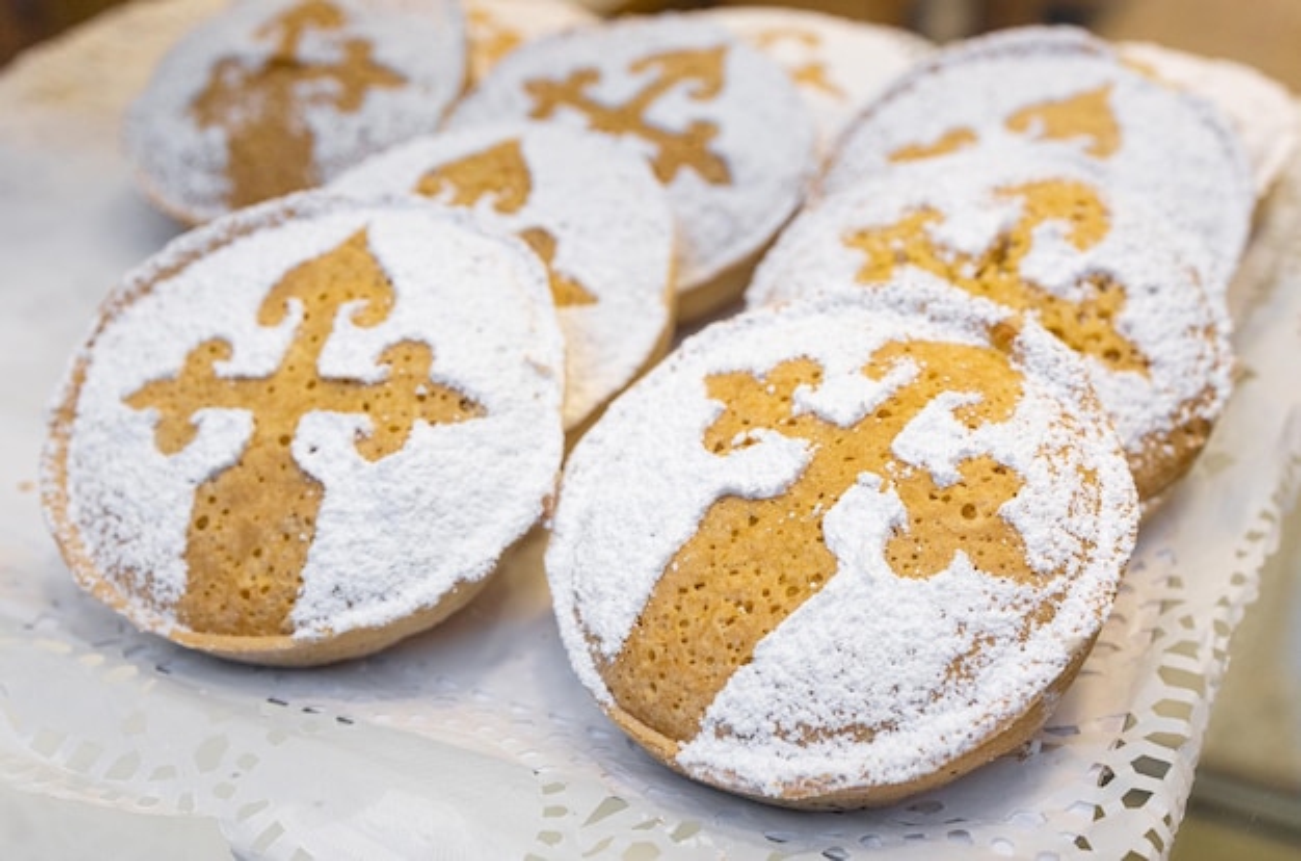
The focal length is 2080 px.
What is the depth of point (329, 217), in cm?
37.8
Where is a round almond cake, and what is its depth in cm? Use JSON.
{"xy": [842, 543], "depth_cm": 30.5}
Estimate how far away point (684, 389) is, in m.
0.336
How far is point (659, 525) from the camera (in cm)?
32.0
